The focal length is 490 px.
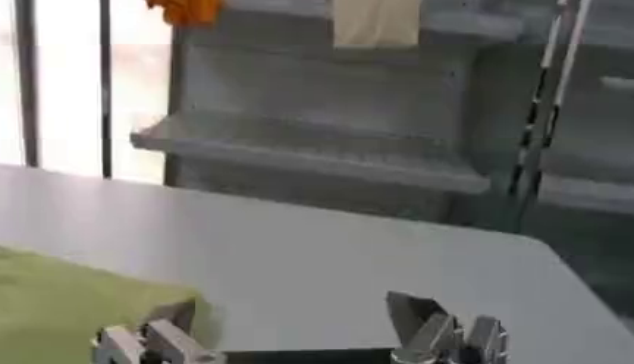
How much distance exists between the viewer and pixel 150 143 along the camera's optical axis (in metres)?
1.239

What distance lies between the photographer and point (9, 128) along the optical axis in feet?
6.309

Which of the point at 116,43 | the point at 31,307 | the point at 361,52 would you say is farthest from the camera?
the point at 116,43

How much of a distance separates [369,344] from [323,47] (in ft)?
4.037

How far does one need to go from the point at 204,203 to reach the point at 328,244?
187 mm

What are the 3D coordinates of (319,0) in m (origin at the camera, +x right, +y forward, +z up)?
(0.003, 1.131, 0.412)

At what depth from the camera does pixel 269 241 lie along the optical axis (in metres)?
0.552

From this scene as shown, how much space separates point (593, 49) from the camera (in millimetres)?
1454

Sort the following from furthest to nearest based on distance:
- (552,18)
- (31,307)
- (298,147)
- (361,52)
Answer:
1. (361,52)
2. (298,147)
3. (552,18)
4. (31,307)

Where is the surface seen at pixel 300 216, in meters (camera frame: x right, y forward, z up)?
(-0.023, 0.639, -0.046)

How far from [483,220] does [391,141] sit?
37.1cm

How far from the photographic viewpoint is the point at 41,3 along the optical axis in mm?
1766

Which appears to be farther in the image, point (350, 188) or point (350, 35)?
point (350, 188)

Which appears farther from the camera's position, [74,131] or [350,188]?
[74,131]

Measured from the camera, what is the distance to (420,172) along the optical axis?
120.8cm

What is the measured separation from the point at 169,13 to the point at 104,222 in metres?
0.754

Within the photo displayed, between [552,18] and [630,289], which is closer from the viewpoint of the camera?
[552,18]

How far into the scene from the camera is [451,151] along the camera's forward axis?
1.443m

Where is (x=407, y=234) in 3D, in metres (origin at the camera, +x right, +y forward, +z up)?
(0.114, 0.630, -0.067)

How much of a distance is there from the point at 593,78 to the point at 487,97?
0.345m

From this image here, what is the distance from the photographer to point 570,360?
404 millimetres

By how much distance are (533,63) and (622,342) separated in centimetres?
108.0

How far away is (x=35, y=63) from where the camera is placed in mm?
1827
